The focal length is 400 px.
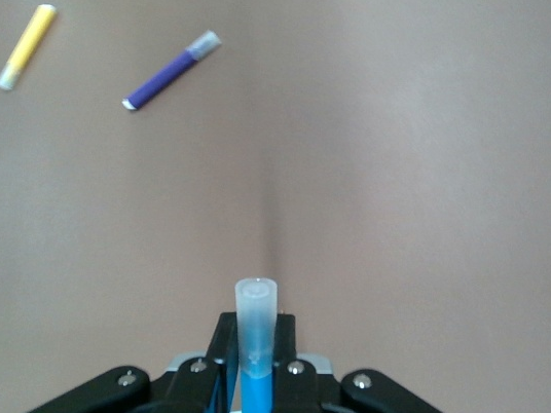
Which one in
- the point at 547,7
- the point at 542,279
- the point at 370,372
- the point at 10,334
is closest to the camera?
the point at 370,372

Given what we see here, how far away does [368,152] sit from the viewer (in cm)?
36.5

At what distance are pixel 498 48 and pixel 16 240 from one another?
0.561 m

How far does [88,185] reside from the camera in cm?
46.7

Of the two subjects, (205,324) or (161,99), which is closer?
(205,324)

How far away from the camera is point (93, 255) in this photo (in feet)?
1.450

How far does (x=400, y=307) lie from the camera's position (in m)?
0.327

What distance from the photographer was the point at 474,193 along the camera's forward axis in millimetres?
327

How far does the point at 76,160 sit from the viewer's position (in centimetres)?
48.3

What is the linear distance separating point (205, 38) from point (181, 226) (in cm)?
21.6

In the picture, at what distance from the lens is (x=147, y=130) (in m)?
0.457

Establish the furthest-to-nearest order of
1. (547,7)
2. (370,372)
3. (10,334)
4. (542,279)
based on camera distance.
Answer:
(10,334), (547,7), (542,279), (370,372)

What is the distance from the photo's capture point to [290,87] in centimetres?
40.8

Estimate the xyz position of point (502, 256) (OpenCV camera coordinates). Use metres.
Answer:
(0.180, 0.040, 0.310)

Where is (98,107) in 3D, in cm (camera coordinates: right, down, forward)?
(-21.9, -12.3, 49.2)

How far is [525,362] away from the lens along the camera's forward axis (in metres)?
0.290

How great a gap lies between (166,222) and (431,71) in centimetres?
30.2

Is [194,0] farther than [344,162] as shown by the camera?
Yes

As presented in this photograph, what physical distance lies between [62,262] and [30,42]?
12.83 inches

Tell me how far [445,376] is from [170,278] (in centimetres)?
26.3

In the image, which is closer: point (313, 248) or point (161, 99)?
point (313, 248)

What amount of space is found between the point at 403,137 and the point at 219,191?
18.7 centimetres

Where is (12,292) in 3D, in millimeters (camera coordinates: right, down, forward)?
(-304, 99, 468)
